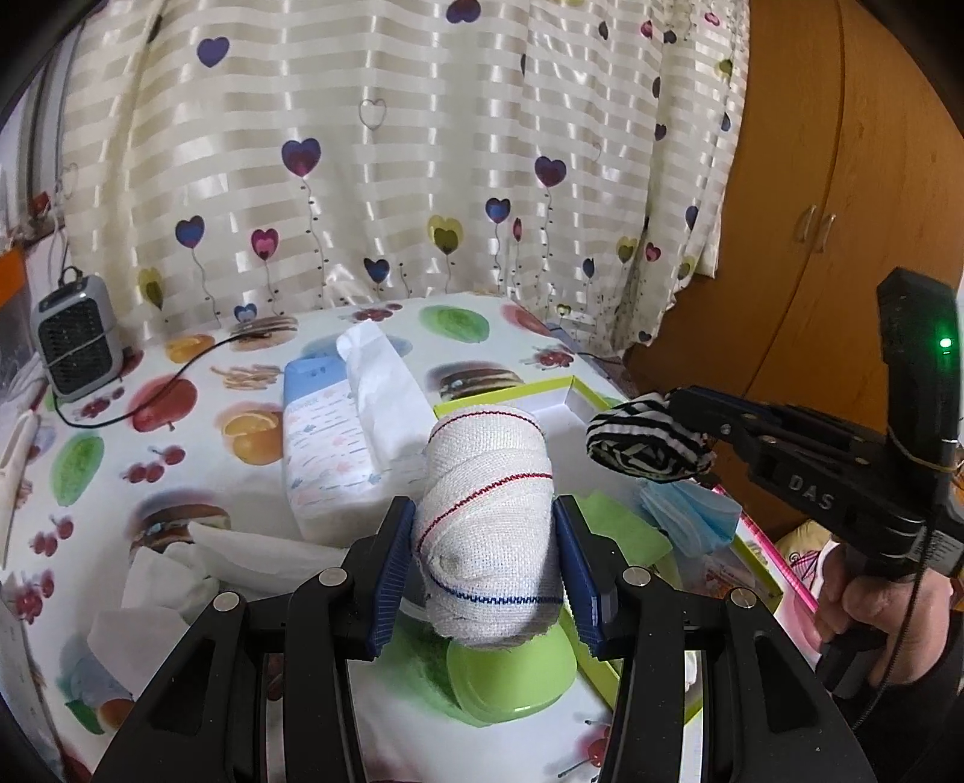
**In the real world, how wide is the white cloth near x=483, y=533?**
4.0 cm

